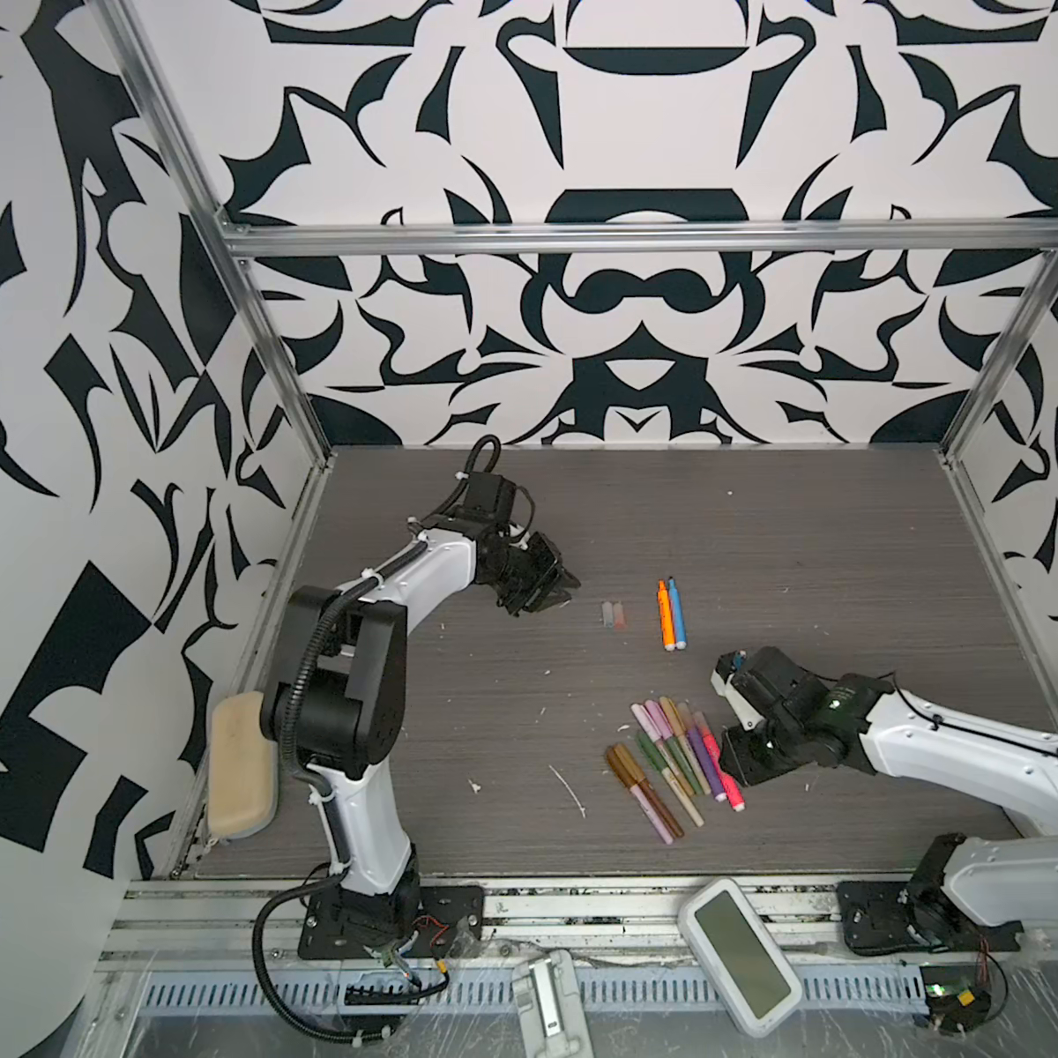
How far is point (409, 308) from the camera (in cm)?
105.6
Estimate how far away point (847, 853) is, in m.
0.803
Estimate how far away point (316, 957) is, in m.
0.727
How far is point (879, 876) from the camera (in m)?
0.795
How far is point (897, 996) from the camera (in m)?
0.711
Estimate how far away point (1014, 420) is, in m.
1.108
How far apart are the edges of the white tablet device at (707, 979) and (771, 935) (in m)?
0.080
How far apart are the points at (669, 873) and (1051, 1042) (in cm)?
41.3
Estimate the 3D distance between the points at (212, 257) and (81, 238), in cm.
25.1
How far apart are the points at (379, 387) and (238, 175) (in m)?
0.369
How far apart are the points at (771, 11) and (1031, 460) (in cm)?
75.0
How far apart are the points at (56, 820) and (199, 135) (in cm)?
82.2
